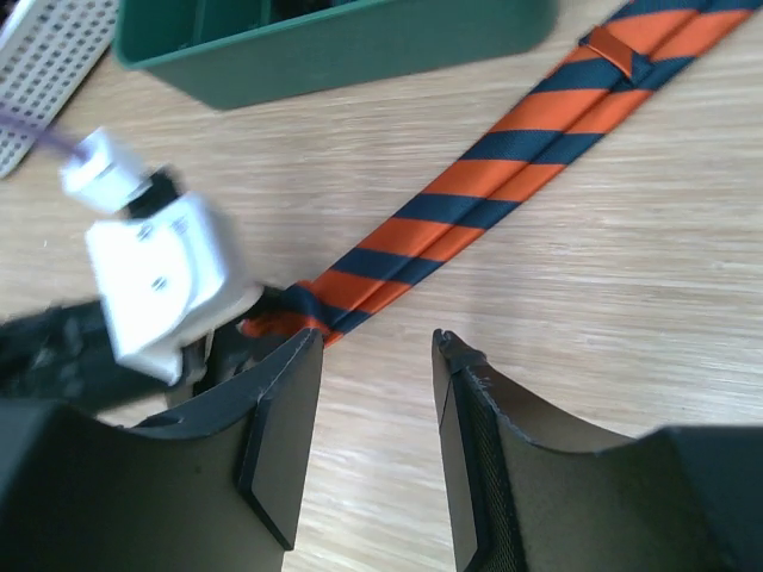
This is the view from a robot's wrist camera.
**Question:** How far should the end effector advance along its axis to be level with the fabric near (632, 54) in centimeters?
**Answer:** Approximately 17.4 cm

**Question:** Horizontal alignment with the green compartment tray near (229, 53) requires moving which way, left or right?
**Answer:** Left

**Question:** Work out how far left or right the fabric is from the claw. Measure in centimeters.
**Answer:** Right 13.6 cm

**Question:** How far ahead of your fingertips is the green compartment tray, counting only the way the gripper faces in centimeters?
**Answer:** Approximately 22.0 cm

